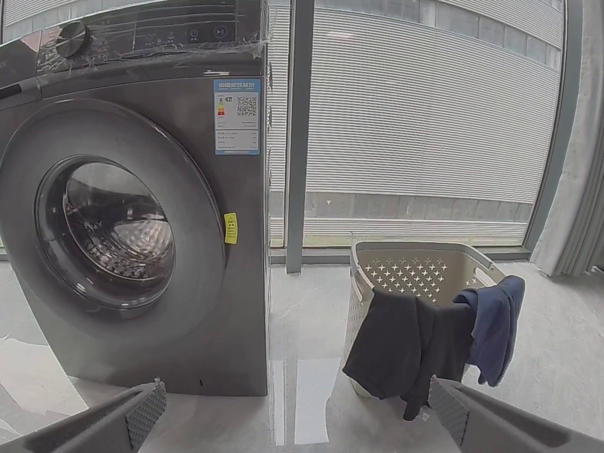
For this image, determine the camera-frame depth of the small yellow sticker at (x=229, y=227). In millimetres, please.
461
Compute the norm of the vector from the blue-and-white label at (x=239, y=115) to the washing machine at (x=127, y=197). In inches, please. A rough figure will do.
10
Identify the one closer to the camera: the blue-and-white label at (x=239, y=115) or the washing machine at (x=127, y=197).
blue-and-white label
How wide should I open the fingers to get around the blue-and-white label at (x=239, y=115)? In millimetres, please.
66
